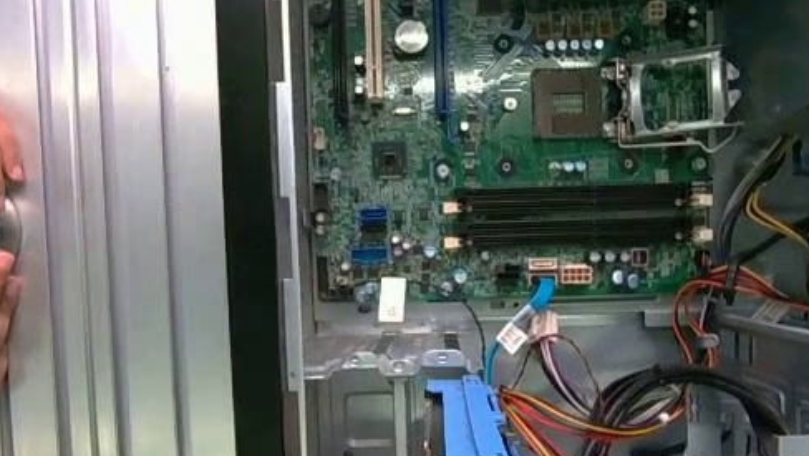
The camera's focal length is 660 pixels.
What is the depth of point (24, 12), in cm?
41.7
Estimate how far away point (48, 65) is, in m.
0.419
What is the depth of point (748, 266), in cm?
41.5
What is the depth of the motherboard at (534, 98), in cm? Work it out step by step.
True size ≈ 24.1 cm
Edge pixels: (310, 98), (710, 98)
Size in the image = 710 - 310 = 400 px
Depth = focal length × true size / size in the image = 660 × 24.1 / 400 = 39.8 cm
